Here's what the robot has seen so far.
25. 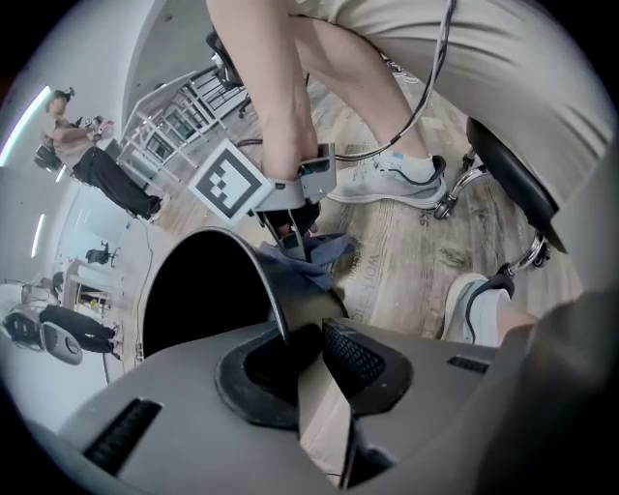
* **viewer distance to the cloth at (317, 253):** 231 millimeters
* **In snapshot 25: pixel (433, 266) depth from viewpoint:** 250 millimeters
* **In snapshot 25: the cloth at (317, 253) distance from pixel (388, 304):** 180 millimeters
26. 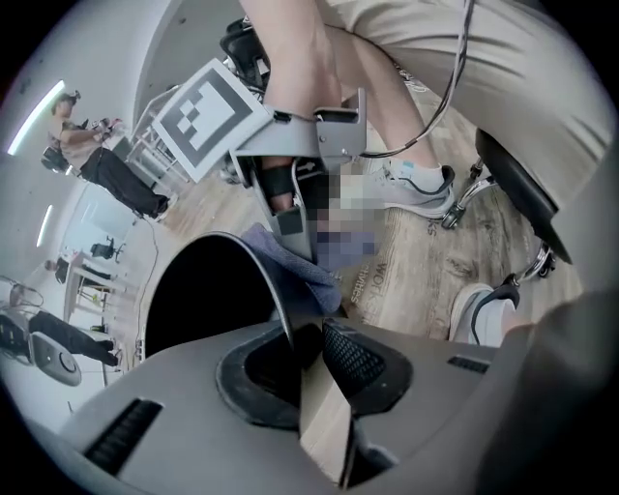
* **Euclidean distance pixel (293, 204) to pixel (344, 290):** 244 millimeters
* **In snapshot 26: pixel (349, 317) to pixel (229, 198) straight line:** 743 millimeters
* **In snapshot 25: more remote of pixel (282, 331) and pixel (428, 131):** pixel (428, 131)
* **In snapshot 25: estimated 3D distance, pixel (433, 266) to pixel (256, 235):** 479 millimeters
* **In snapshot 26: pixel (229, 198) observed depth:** 665 millimeters
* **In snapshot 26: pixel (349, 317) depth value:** 280 millimeters
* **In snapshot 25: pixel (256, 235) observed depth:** 446 millimeters
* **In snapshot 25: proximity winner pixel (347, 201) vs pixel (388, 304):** pixel (388, 304)
